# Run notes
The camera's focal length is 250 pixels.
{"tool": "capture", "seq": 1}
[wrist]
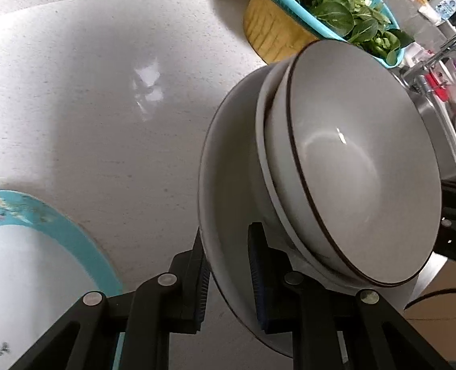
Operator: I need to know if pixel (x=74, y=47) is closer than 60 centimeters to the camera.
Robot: yep
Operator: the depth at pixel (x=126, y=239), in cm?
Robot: 21 centimeters
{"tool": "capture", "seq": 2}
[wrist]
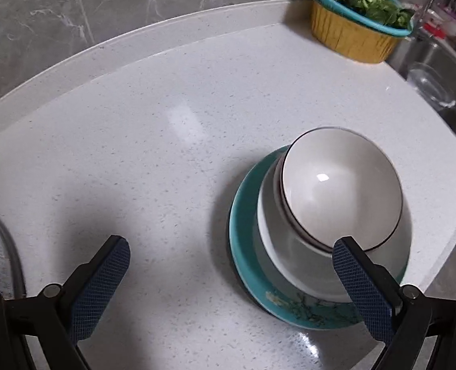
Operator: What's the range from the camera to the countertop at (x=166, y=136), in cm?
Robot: 32 centimeters
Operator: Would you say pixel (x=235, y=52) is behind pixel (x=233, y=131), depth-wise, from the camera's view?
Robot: yep
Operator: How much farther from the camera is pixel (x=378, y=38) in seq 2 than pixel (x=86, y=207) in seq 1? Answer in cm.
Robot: 15 centimeters
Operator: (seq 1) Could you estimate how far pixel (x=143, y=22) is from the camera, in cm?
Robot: 30 centimeters
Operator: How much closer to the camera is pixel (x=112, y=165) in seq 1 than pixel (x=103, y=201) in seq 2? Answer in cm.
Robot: 5 centimeters
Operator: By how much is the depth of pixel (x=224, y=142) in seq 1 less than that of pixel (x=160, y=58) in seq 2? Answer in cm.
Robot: 31 centimeters
